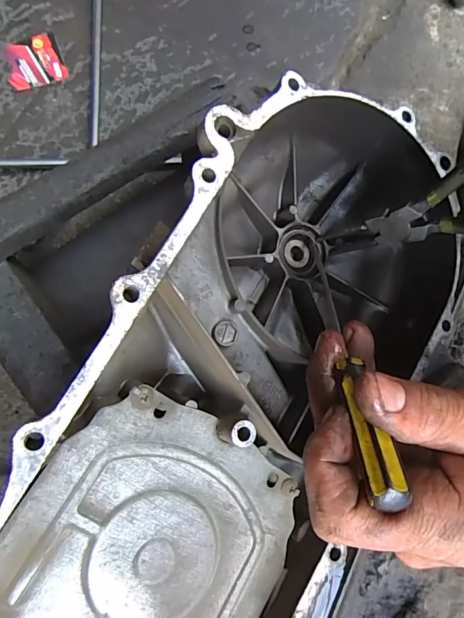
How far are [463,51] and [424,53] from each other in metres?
0.047

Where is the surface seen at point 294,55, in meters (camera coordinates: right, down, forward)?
(0.073, -0.295, 0.491)

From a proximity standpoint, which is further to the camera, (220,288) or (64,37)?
(64,37)

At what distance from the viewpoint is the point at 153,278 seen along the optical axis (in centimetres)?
18.4

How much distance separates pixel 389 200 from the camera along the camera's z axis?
0.945 ft

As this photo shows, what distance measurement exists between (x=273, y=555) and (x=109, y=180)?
0.256 metres

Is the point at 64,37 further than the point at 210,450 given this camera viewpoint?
Yes

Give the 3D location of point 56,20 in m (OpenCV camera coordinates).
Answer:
(-0.207, -0.340, 0.502)

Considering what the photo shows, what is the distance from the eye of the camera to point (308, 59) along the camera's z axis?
0.487 metres

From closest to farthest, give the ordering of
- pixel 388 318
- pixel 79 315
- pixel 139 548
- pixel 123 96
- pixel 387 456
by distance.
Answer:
pixel 387 456
pixel 139 548
pixel 388 318
pixel 79 315
pixel 123 96

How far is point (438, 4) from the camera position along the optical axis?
0.512 metres

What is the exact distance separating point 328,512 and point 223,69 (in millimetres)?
486

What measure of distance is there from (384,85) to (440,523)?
493 millimetres

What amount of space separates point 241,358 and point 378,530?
10.5 centimetres

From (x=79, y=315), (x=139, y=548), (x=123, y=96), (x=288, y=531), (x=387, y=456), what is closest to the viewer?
(x=387, y=456)

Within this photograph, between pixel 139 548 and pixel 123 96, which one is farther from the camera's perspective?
pixel 123 96

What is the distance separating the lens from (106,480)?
0.605 ft

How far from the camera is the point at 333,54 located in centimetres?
48.9

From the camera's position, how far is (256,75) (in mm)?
482

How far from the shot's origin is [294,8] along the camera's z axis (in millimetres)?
506

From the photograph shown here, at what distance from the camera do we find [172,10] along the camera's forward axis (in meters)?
0.503

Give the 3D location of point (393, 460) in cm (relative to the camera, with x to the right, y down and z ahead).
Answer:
(5.6, 5.2, 14.5)

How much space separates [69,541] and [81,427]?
4.6 centimetres
